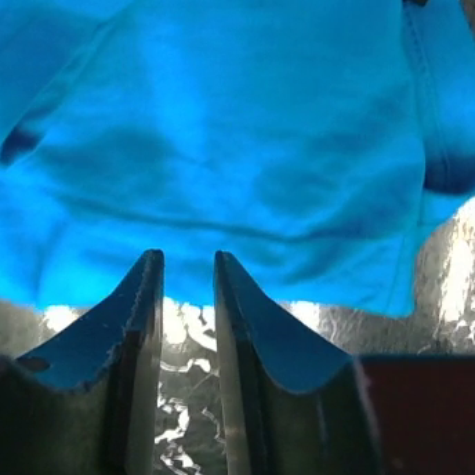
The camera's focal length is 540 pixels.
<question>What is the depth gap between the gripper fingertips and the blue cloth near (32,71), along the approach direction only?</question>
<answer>3.3 centimeters</answer>
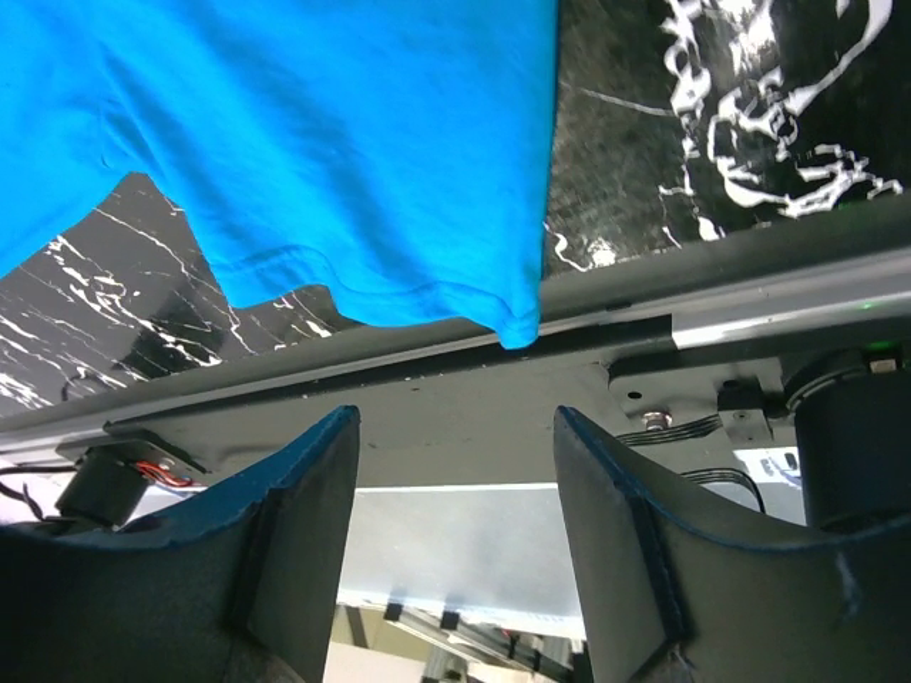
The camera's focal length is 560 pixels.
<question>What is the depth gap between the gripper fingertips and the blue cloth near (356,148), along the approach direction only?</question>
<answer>8.8 centimeters</answer>
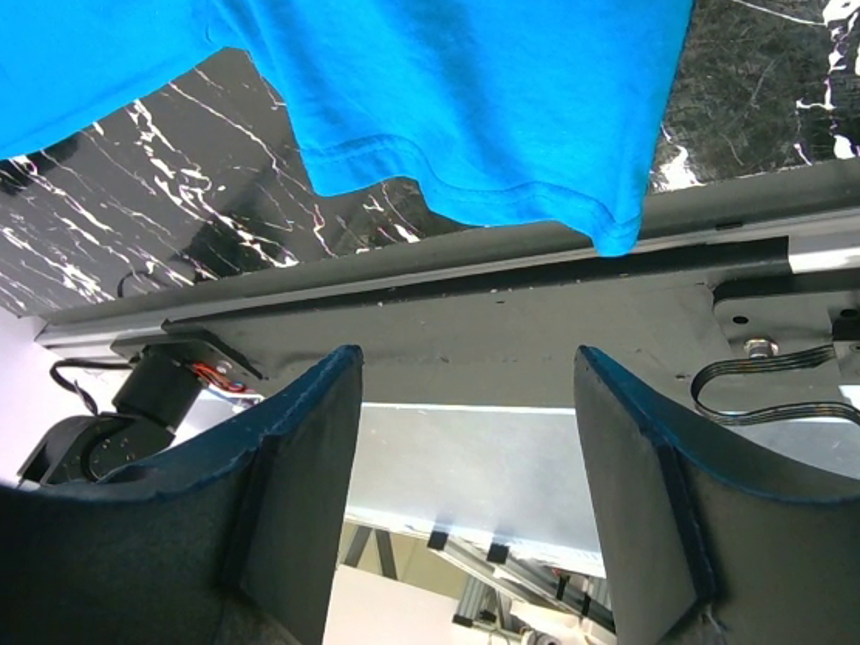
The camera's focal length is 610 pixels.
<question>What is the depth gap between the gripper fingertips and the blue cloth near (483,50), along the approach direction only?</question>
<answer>10.2 centimeters</answer>
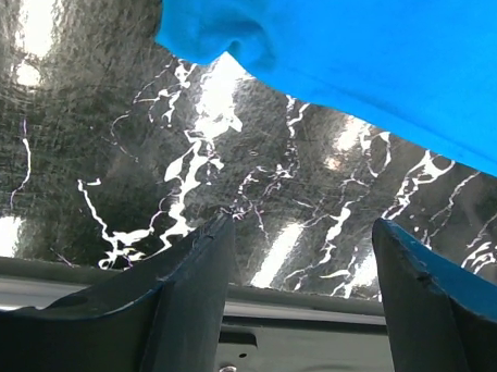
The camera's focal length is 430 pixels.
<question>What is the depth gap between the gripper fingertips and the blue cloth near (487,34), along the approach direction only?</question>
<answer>11.6 centimeters</answer>
